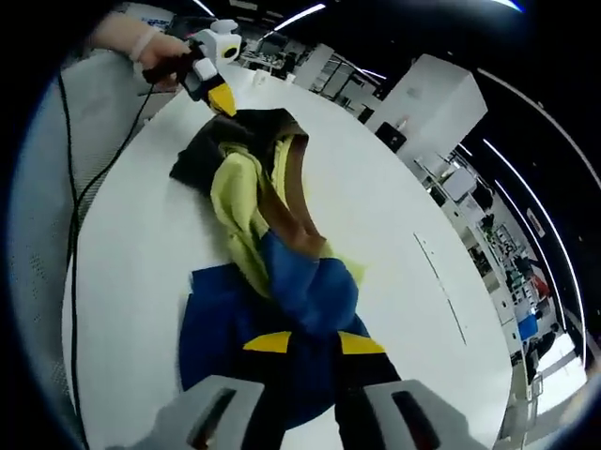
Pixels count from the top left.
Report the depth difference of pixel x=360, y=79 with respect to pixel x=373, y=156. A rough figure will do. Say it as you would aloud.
three thousand eight hundred thirty-six millimetres
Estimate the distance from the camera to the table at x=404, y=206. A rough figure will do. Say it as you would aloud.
five hundred two millimetres
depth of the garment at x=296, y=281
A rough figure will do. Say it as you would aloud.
one hundred thirty-one millimetres
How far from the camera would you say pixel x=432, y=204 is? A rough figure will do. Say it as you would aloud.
eight hundred millimetres
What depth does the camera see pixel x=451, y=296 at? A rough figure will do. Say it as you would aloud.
three hundred forty-eight millimetres
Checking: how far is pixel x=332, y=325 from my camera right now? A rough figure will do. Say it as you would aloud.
one hundred twenty-one millimetres
